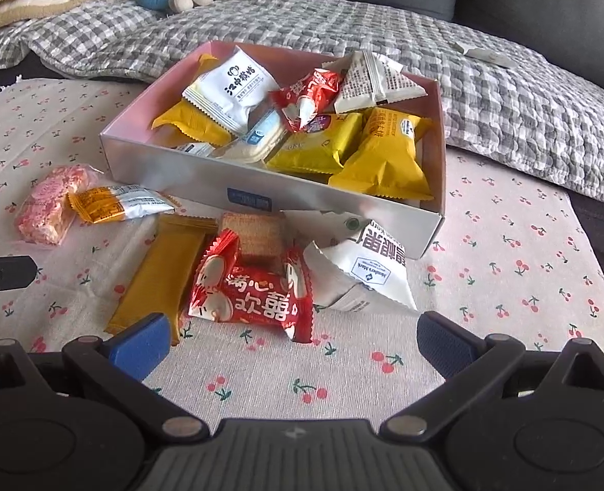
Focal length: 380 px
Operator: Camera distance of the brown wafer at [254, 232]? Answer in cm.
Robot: 22.8
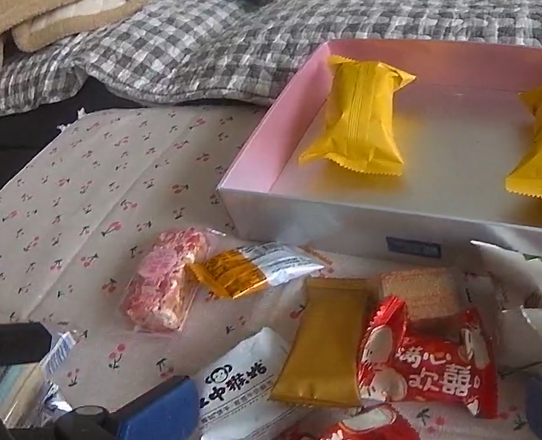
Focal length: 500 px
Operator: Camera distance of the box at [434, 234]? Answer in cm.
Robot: 25.8
